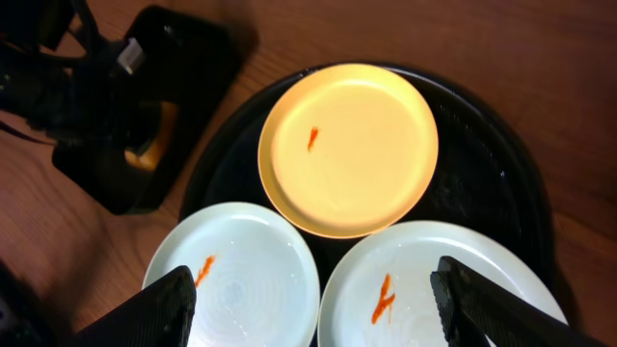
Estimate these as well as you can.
Q1. Find the distance between pixel (423, 94) and the camera. (Unit: cm)
A1. approx. 32.1 cm

Q2. Find the distance between pixel (225, 326) and the camera. (Unit: cm)
A2. approx. 32.0 cm

Q3. Find the distance between pixel (346, 305) and the camera. (Unit: cm)
A3. approx. 29.0 cm

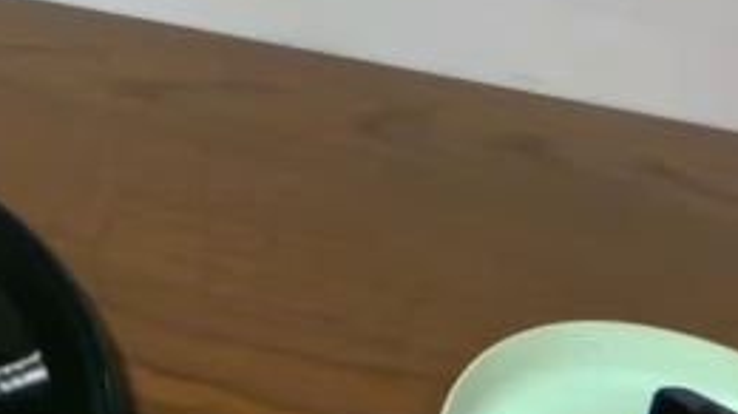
Q4. Find the distance between pixel (733, 202) and the camera. (Unit: cm)
A4. approx. 57.3 cm

Q5. Find the distance between pixel (481, 202) and the camera. (Unit: cm)
A5. approx. 50.8 cm

Q6. Find the distance between pixel (265, 72) and the camera. (Unit: cm)
A6. approx. 58.8 cm

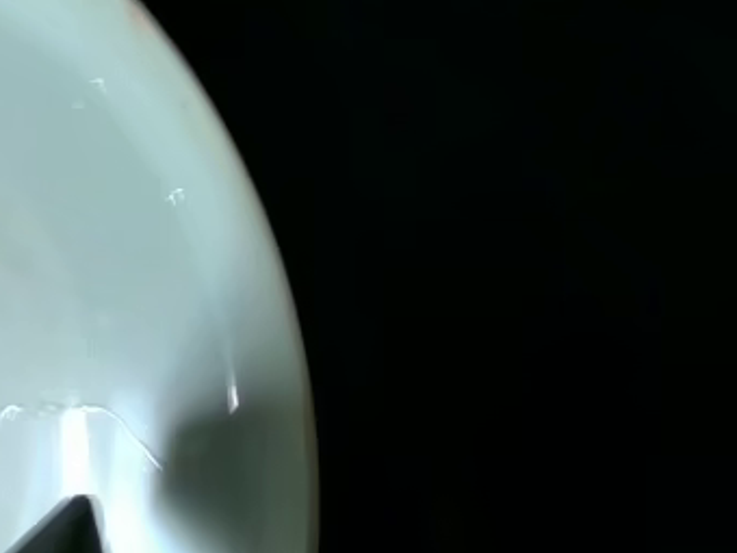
Q7. Find the distance between pixel (289, 319) and the camera. (Unit: cm)
A7. approx. 10.3 cm

Q8. Find the distance between pixel (107, 235) and the camera. (Unit: cm)
A8. approx. 10.5 cm

Q9. Find the distance between pixel (174, 549) and the camera. (Unit: cm)
A9. approx. 10.5 cm

